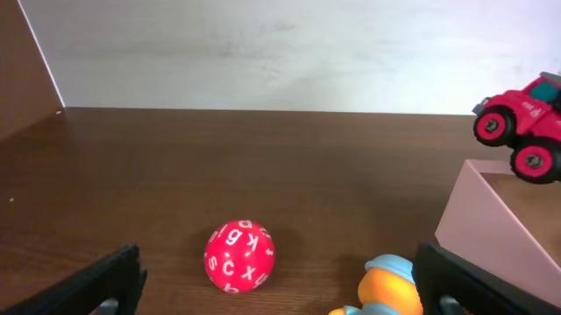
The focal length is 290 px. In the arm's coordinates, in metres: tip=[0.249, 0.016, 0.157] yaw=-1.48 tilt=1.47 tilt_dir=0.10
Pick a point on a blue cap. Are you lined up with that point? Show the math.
Blue cap: pixel (392, 264)
Going straight down, the gripper lands: below the picture
Error right in the picture ≈ 0.091 m
Error up in the picture ≈ 0.088 m
Picture right, in the arm's axes = (cos(yaw), sin(yaw)) = (cos(-1.48), sin(-1.48)) = (0.091, -0.996)
Picture up, in the arm's axes = (-sin(yaw), cos(yaw)) = (0.996, 0.091)
Move = error right × picture right + error up × picture up = 0.091 × (0.091, -0.996) + 0.088 × (0.996, 0.091) = (0.096, -0.083) m
New position = tip + move = (0.249, 0.016) + (0.096, -0.083) = (0.345, -0.067) m
Distance to move = √(0.096² + (-0.083)²) = 0.127 m
Lined up (within 0.02 m)? 0.127 ≥ 0.02, so no
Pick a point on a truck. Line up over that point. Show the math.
Truck: pixel (526, 122)
Going straight down, the gripper lands: below the picture
Error right in the picture ≈ 0.185 m
Error up in the picture ≈ 0.132 m
Picture right, in the arm's axes = (cos(yaw), sin(yaw)) = (cos(-1.48), sin(-1.48)) = (0.091, -0.996)
Picture up, in the arm's axes = (-sin(yaw), cos(yaw)) = (0.996, 0.091)
Move = error right × picture right + error up × picture up = 0.185 × (0.091, -0.996) + 0.132 × (0.996, 0.091) = (0.148, -0.172) m
New position = tip + move = (0.249, 0.016) + (0.148, -0.172) = (0.397, -0.156) m
Distance to move = √(0.148² + (-0.172)²) = 0.227 m
Lined up to begin with (within 0.02 m)? 0.227 ≥ 0.02, so no
